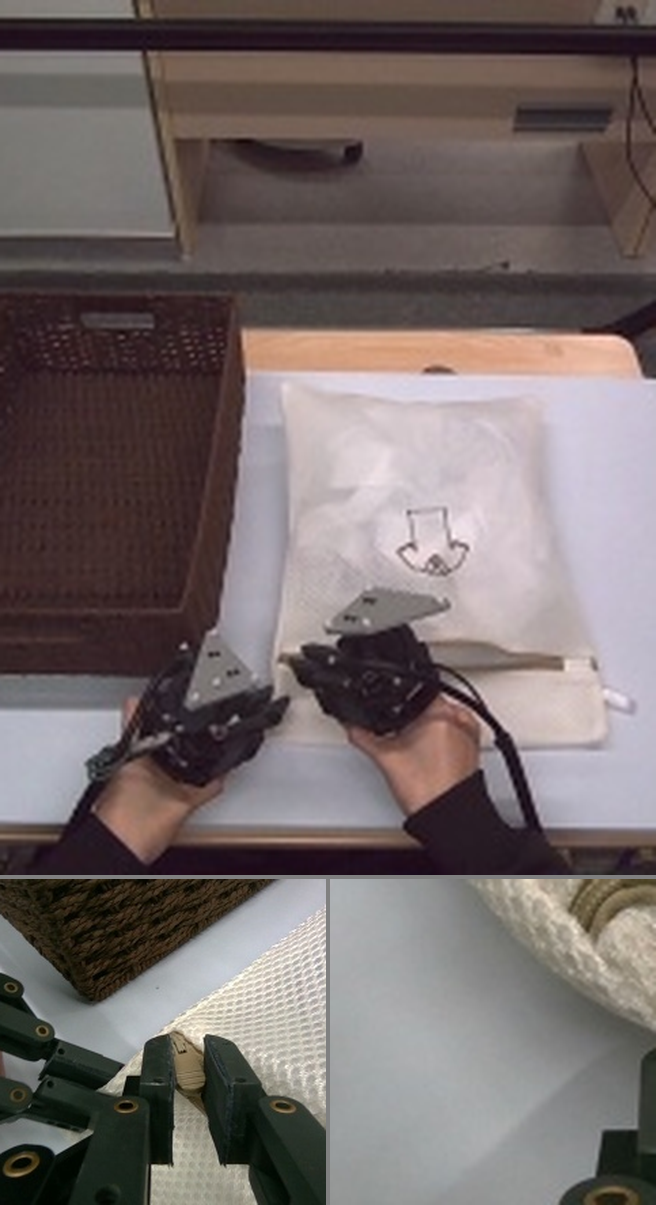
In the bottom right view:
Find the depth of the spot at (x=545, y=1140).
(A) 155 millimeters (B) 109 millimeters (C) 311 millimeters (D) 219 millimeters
B
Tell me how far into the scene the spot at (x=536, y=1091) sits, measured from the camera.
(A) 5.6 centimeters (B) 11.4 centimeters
B
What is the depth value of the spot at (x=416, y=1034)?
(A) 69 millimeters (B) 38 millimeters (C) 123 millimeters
C
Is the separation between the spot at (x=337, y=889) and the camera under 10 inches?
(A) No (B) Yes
B
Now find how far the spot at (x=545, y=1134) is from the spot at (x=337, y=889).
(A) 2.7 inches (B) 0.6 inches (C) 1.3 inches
A
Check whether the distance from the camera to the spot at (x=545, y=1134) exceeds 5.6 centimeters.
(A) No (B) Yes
B
